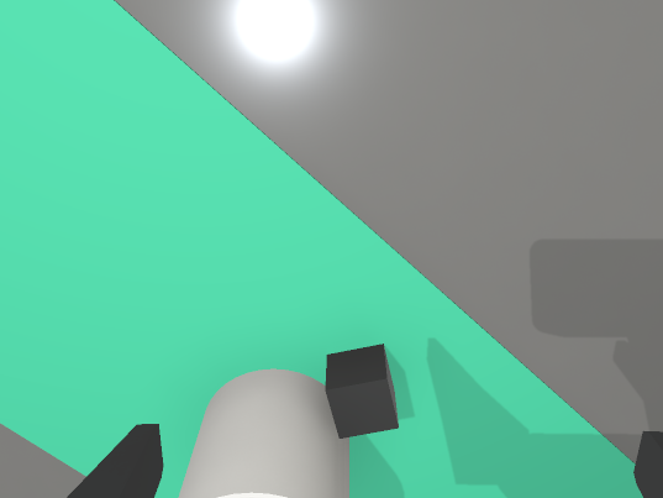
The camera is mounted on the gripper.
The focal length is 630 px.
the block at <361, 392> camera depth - 31 cm
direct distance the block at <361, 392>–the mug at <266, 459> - 6 cm
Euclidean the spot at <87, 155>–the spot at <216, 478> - 16 cm
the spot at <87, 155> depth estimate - 29 cm
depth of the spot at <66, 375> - 34 cm
